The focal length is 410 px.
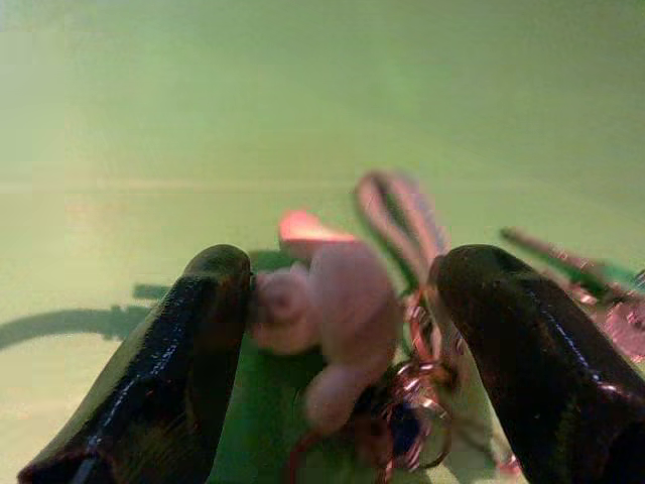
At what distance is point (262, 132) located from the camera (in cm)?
13.3

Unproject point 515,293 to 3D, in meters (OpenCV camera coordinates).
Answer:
(0.034, 0.010, 0.071)

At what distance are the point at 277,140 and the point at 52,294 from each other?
0.251 feet

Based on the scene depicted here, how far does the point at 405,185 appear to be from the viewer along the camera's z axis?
0.130 metres

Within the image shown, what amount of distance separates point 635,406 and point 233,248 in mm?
83

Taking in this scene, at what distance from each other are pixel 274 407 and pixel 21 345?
2.43 inches

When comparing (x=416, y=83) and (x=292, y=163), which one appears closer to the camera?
(x=292, y=163)

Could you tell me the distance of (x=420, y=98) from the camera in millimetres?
155

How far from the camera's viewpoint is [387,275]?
4.16 inches

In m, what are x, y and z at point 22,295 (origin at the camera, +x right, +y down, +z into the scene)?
(-0.075, 0.015, 0.102)

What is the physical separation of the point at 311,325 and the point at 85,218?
70 mm

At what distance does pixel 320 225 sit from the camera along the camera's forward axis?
0.379ft

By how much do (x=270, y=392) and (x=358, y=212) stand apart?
0.056 m

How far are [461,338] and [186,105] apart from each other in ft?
0.356

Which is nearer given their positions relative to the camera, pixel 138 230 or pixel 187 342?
pixel 187 342

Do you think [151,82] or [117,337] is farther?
[151,82]

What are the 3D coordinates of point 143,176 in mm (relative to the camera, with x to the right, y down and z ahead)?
(-53, -18, 121)

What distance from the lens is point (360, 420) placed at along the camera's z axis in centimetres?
9.3

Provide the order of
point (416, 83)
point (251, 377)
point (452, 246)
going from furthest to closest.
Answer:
1. point (416, 83)
2. point (452, 246)
3. point (251, 377)

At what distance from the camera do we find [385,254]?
0.381ft

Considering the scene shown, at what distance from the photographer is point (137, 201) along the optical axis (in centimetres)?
11.8

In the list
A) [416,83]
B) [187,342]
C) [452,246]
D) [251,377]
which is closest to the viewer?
[187,342]

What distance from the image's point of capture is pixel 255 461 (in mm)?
90
